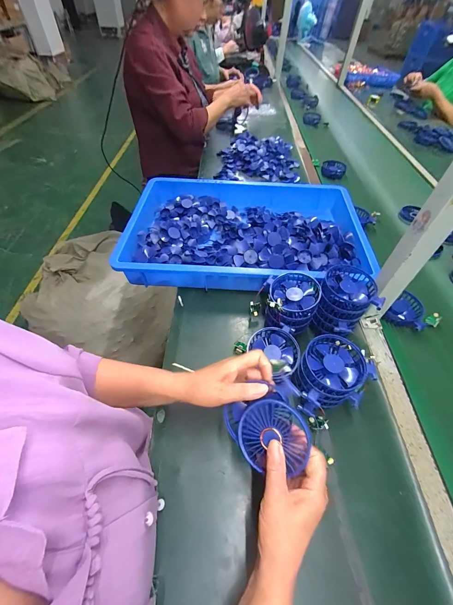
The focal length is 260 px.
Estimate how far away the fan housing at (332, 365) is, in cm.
40.3
